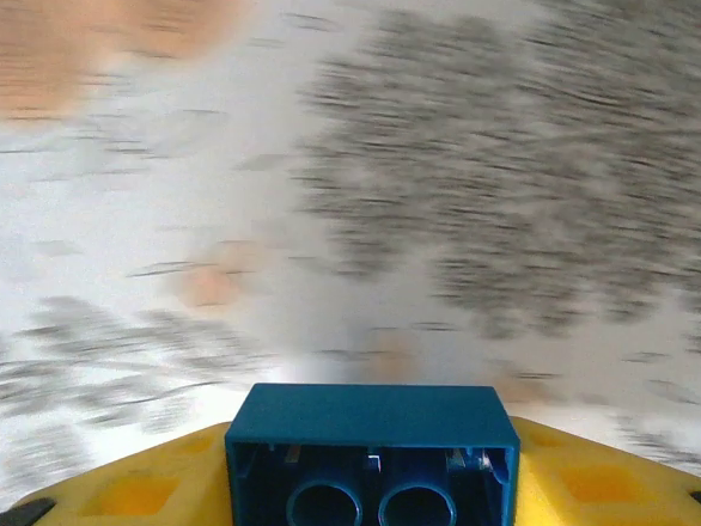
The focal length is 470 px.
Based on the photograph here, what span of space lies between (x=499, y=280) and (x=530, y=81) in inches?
1.66

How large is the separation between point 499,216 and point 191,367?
8.5cm

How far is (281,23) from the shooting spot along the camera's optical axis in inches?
4.08

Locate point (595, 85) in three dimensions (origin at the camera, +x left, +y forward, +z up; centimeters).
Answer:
(-5.0, 9.3, 3.6)

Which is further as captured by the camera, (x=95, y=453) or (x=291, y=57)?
(x=95, y=453)

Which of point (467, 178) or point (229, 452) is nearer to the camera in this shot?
point (229, 452)

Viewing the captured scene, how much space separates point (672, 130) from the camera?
0.298 feet

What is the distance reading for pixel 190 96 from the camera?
11.0cm

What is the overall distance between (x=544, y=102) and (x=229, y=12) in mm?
72

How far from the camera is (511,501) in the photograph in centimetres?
7.3

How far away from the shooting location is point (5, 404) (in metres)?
0.136

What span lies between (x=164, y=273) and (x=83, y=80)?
51mm

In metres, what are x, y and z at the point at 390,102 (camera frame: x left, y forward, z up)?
(-0.009, 0.102, 0.035)

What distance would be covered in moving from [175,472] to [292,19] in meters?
0.092

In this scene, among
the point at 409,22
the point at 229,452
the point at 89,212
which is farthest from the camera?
the point at 89,212

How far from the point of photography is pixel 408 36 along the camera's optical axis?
0.099 meters

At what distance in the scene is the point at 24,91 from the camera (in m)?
0.119

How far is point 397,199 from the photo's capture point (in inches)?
4.11

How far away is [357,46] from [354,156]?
23 mm

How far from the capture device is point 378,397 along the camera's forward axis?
0.085m

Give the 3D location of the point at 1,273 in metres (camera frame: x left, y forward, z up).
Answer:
(0.095, 0.129, -0.003)

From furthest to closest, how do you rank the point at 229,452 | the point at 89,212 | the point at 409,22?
the point at 89,212 > the point at 409,22 > the point at 229,452

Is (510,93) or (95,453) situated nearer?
(510,93)
